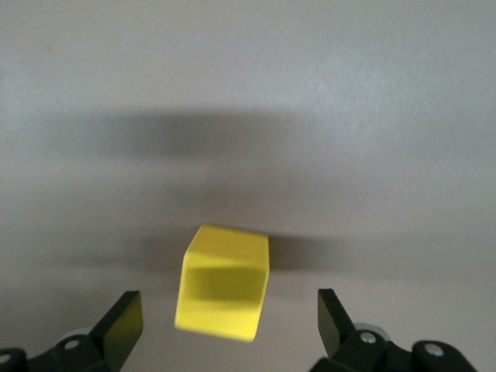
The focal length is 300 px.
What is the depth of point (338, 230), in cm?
21.4
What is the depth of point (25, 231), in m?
0.225
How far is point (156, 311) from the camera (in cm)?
23.5
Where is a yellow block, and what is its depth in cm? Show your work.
Position in the image: (225, 274)
Endpoints: (214, 334), (232, 229)
Apparent size = sqrt((232 - 214)**2 + (334 - 229)**2) = 107 px
Actual size ~ 6.9 cm
Depth = focal length * actual size / apparent size = 300 * 6.9 / 107 = 19.3 cm
